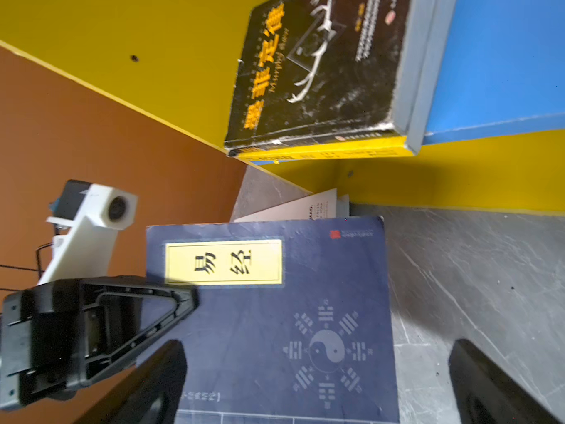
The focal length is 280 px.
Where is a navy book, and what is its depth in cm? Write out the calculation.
Pixel: (284, 335)
Endpoints: (175, 338), (391, 329)
Size in pixels = √((391 − 175)² + (338 − 329)²) = 216 px
True size ≈ 15.4 cm
Distance = focal length × true size / size in pixels = 280 × 15.4 / 216 = 20.0 cm
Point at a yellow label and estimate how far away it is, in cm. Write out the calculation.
Pixel: (248, 261)
Endpoints: (165, 263), (282, 261)
Size in pixels = √((282 − 165)² + (263 − 261)²) = 117 px
True size ≈ 9.2 cm
Distance = focal length × true size / size in pixels = 280 × 9.2 / 117 = 22.0 cm
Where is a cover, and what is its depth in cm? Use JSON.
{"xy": [315, 85], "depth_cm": 19.7}
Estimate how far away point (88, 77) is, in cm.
22.3
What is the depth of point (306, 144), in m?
0.203
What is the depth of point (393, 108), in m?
0.137
